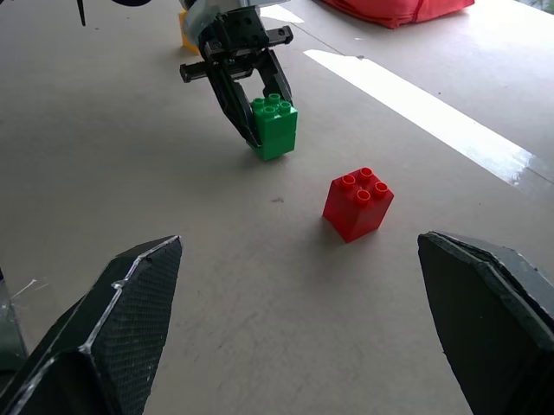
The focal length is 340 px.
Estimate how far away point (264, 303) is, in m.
0.208
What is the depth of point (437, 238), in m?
0.092
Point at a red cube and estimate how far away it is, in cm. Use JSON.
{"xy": [358, 199], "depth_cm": 21.7}
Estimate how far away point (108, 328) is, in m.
0.061
